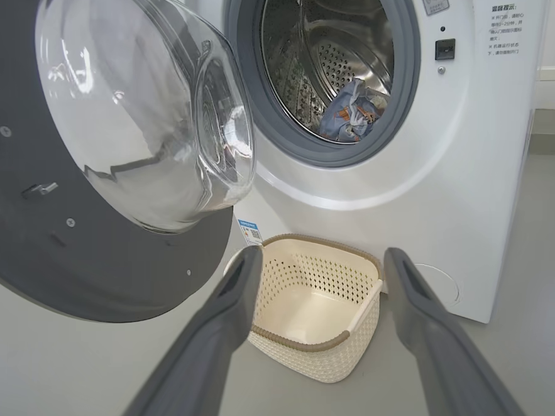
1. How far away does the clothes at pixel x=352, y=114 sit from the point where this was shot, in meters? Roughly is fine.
0.51 meters
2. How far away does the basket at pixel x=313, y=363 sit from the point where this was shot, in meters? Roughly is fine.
0.43 meters
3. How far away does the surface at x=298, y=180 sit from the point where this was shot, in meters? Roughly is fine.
0.57 meters
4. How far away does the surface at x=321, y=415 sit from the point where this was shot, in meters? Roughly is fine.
0.45 meters
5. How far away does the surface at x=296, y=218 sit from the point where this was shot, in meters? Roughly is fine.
0.61 meters
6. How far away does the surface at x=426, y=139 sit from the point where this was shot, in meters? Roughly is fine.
0.38 meters
